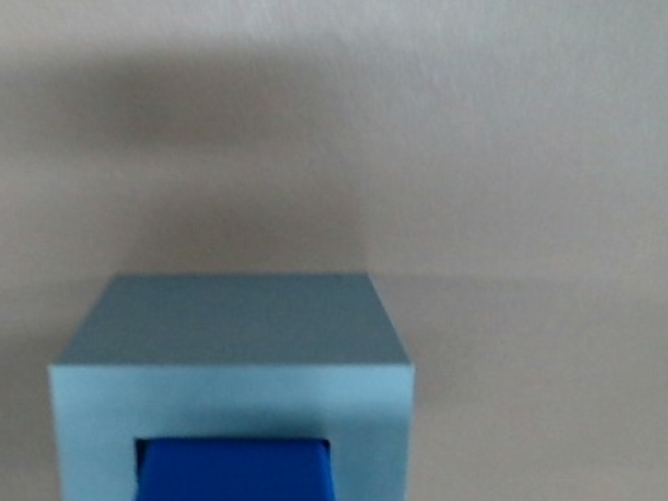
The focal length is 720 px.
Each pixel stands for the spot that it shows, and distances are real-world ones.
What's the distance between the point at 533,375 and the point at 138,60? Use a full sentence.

Taking depth into account, the point at 533,375 and the point at 138,60 are 7.0 inches apart.

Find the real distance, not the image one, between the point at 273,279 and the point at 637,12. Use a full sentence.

The distance separating the point at 273,279 and the point at 637,12 is roughly 5.7 inches.

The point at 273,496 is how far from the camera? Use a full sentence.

From the viewpoint of this photo, the point at 273,496 is 6.2 inches away.

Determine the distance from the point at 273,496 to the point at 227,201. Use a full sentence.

The segment joining the point at 273,496 and the point at 227,201 has a length of 4.5 inches.

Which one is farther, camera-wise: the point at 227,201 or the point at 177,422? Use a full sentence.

Of the point at 227,201 and the point at 177,422, the camera is farther from the point at 227,201.

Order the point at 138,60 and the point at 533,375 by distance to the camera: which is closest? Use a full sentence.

The point at 138,60 and the point at 533,375 differ in depth, and the closer of them is the point at 138,60.

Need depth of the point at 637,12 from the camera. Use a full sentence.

From the viewpoint of this photo, the point at 637,12 is 9.5 inches away.

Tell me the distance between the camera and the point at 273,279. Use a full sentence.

From the lens, the point at 273,279 is about 9.6 inches away.

